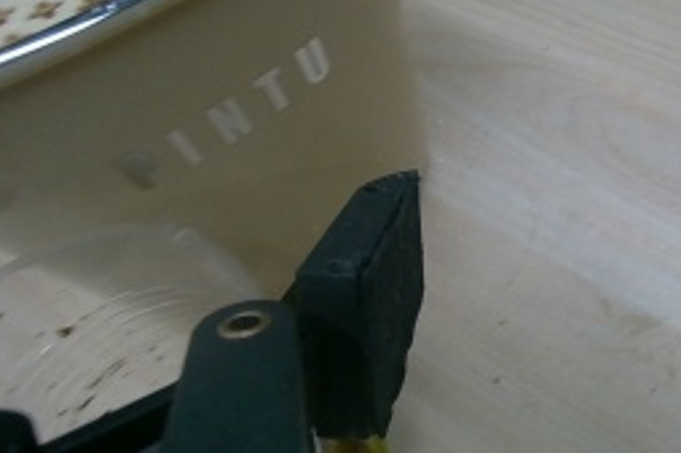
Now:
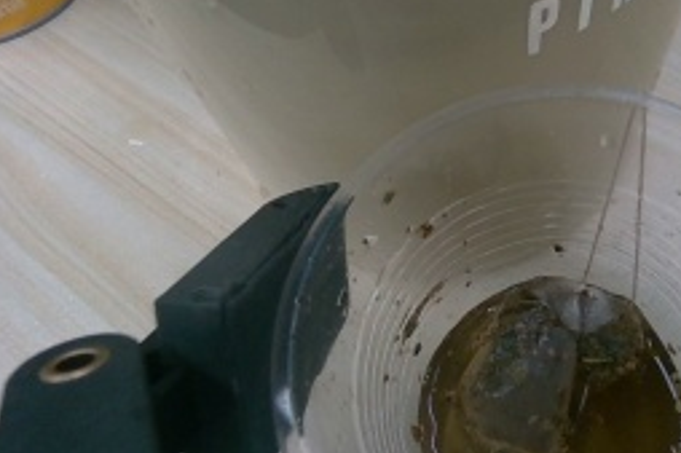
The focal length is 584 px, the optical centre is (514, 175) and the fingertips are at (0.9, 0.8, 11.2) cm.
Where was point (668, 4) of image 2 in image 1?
[326, 118]
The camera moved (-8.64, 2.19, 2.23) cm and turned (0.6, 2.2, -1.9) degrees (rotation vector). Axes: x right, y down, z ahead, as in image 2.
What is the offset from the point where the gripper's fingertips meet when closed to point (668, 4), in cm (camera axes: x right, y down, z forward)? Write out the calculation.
Match in image 1: (326, 118)
Lens distortion: small
With the camera's turn undone = (326, 118) rotated by (-0.6, -2.2, 1.9) degrees = (303, 117)
Shift in x = 303 - 668 = -365 px
Pixels from centre = 303 - 514 = -211 px
Depth = (focal length × move right - pixels from centre × move ahead) / shift = (584 × (-8.64) - (-211) × 2.23) / (-365) = (-5045.76 - (-470.53)) / (-365) = -4575.23 / (-365) = 12.5 cm
Right of the camera = (x - centre x) × depth / focal length = (668 - 514) × 12.5 / 584 = 3.3 cm
Down from the camera = (y - centre y) × depth / focal length = (4 - 175) × 12.5 / 584 = -3.7 cm
Offset = (right, down, depth) - fingertips = (3.3, -3.7, 12.5) - (0.9, 0.8, 11.2) = (2.4, -4.5, 1.3) cm
Between the fingers? no
